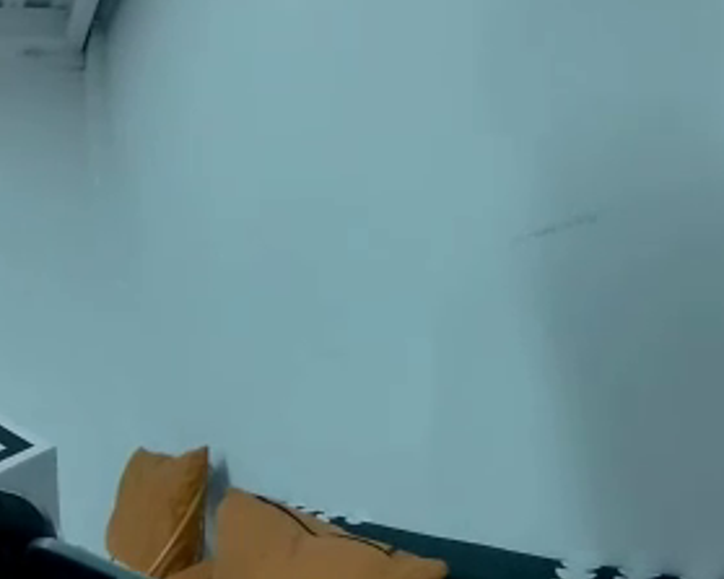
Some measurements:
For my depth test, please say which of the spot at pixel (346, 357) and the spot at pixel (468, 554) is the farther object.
The spot at pixel (346, 357)
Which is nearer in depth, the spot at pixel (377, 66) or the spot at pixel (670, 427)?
The spot at pixel (670, 427)
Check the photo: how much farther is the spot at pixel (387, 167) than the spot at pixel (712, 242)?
10.4 inches
